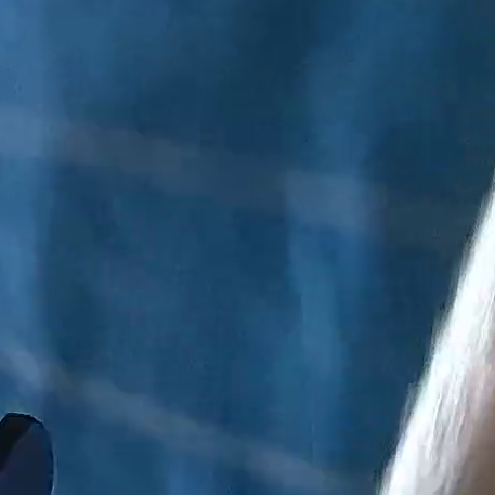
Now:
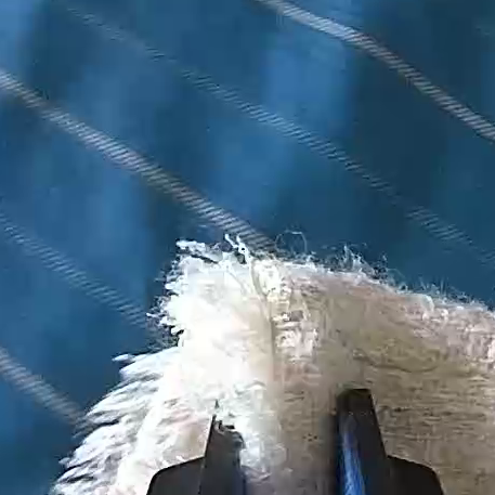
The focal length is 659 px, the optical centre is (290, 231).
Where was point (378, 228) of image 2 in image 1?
out of view
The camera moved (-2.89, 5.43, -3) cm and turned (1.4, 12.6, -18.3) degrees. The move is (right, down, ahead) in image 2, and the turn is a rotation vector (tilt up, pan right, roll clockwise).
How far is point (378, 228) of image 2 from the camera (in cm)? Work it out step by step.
Same point in image 1: out of view, so can't triangulate
Estimated depth ≈ 16.9 cm
